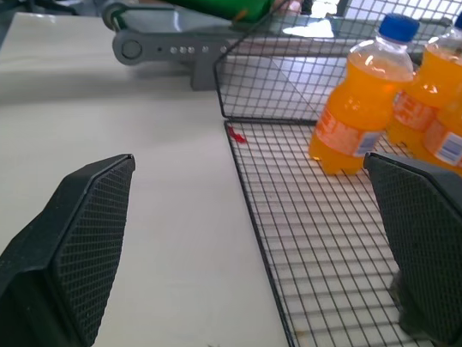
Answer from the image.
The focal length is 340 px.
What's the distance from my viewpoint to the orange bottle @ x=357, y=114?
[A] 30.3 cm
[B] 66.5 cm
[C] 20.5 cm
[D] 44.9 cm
[A]

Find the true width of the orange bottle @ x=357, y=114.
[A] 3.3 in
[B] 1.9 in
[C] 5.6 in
[B]

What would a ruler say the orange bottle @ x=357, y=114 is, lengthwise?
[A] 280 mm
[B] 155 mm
[B]

